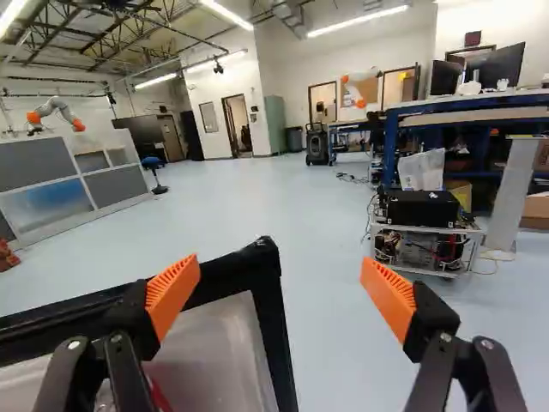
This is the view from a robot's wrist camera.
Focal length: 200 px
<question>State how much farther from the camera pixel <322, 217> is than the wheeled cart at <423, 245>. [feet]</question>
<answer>3.4 ft</answer>
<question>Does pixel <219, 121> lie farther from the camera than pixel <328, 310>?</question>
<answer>Yes</answer>
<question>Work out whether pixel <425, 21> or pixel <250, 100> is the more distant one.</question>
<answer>Pixel <250, 100></answer>
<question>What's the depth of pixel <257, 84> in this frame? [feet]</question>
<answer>20.9 ft</answer>
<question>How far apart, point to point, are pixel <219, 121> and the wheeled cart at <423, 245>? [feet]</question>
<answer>25.6 ft</answer>
